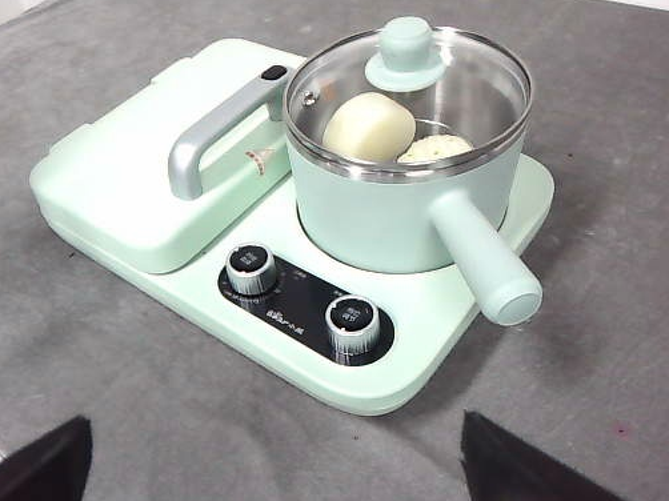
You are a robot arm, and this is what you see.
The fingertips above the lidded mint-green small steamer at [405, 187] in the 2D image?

no

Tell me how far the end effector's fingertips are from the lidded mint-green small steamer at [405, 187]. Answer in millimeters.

about 254 mm

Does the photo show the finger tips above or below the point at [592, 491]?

above

